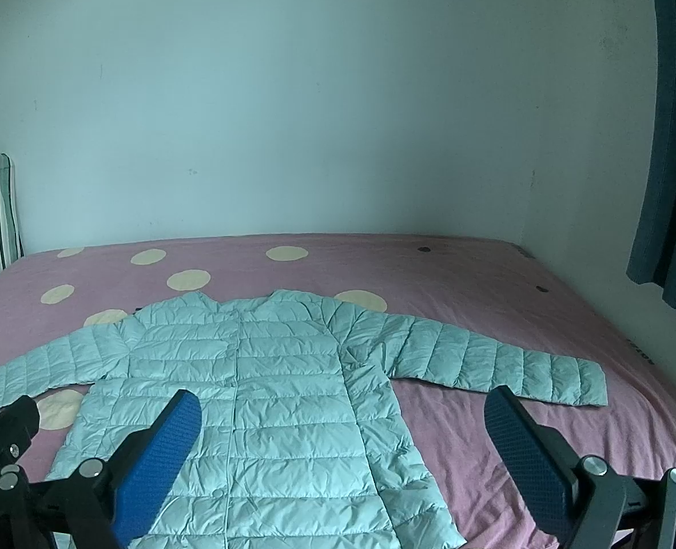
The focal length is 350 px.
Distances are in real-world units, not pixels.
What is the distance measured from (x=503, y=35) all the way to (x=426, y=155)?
46.1 cm

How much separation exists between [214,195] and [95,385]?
0.649 meters

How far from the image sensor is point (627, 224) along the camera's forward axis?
56.9 cm

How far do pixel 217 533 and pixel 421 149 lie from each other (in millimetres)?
935

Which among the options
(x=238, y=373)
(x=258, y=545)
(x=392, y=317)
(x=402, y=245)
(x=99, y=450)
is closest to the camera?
(x=258, y=545)

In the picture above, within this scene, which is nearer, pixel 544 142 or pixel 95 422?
pixel 95 422

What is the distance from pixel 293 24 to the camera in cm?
73.0

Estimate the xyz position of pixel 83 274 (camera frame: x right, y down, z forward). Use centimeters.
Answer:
(-65.6, -1.1, 73.4)

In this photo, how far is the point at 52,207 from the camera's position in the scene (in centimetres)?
84.5

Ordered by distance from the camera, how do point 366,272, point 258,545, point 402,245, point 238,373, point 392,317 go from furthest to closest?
point 402,245
point 366,272
point 392,317
point 238,373
point 258,545

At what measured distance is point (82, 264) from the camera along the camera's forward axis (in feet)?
2.581

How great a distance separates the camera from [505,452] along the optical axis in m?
0.091

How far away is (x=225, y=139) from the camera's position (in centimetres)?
84.4

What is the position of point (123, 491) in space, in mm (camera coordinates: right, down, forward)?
(-49, 49, 58)

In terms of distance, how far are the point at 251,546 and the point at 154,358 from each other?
312 millimetres

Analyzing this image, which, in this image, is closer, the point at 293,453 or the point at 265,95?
the point at 293,453

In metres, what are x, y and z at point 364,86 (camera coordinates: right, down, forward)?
(0.066, -0.489, 0.816)

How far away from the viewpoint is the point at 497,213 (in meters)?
0.987

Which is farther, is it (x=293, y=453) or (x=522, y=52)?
(x=522, y=52)

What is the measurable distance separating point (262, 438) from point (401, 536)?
0.553ft

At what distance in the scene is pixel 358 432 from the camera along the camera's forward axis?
34.1 centimetres

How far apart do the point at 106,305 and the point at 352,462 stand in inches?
23.22

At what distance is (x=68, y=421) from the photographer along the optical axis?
1.032 feet
